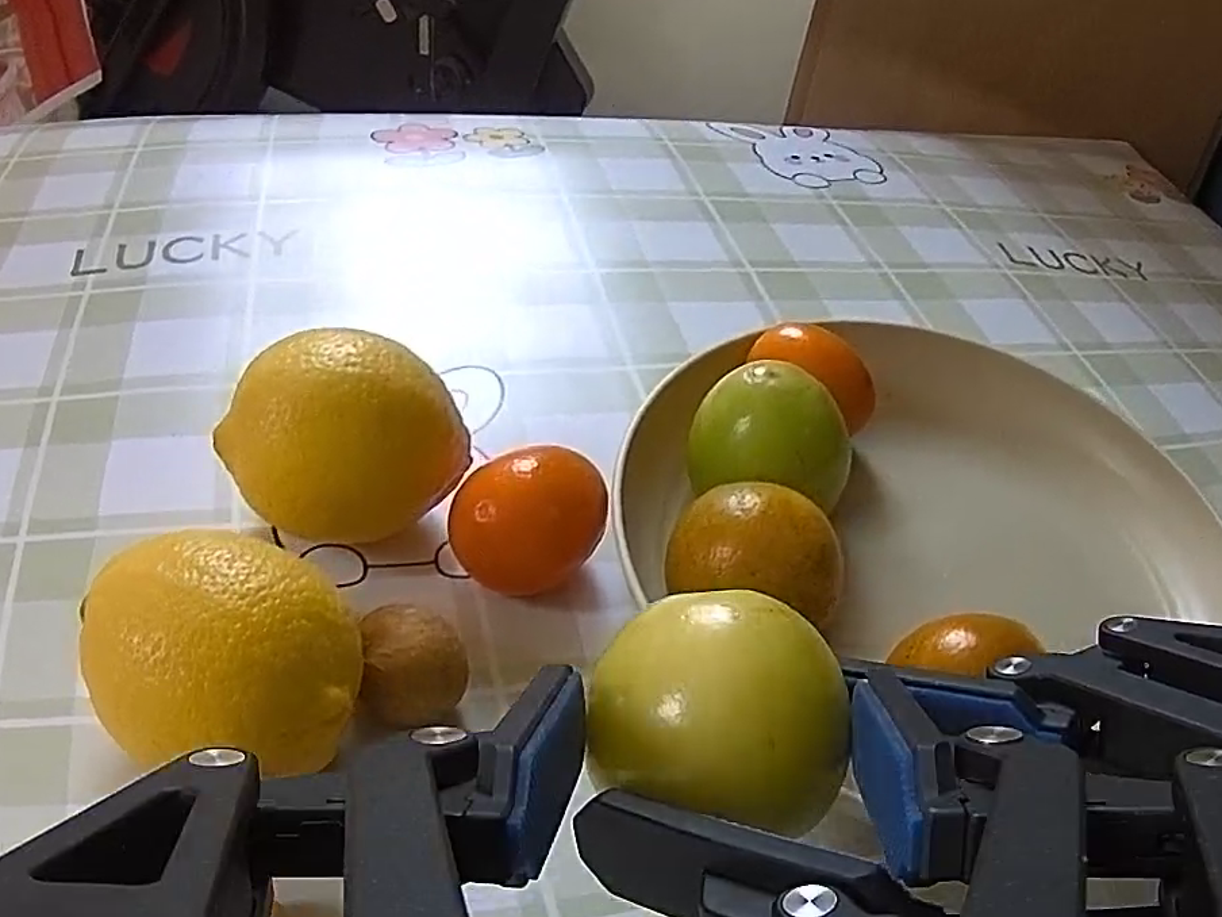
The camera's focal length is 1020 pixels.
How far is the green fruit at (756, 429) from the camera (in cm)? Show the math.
True size ≈ 4.3 cm
Edge pixels: (694, 420), (849, 443)
Size in the image = √((849 - 694)² + (443 - 420)²) = 157 px
Distance = focal length × true size / size in the image = 1020 × 4.3 / 157 = 27.9 cm
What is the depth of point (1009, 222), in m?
0.51
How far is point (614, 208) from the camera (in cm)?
43.2
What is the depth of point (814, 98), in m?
0.72
